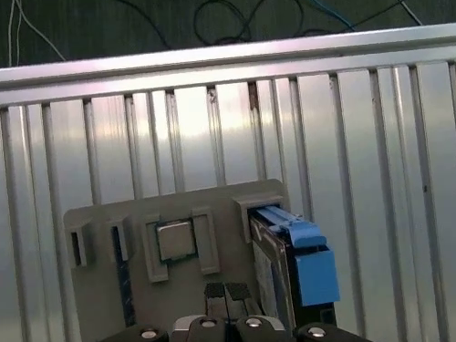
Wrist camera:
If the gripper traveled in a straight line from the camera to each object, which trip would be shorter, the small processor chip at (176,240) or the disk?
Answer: The disk
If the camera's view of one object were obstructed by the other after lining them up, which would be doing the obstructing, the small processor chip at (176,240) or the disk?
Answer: The disk
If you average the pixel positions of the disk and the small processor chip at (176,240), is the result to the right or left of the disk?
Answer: Left
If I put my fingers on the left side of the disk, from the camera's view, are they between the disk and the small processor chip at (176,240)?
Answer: Yes
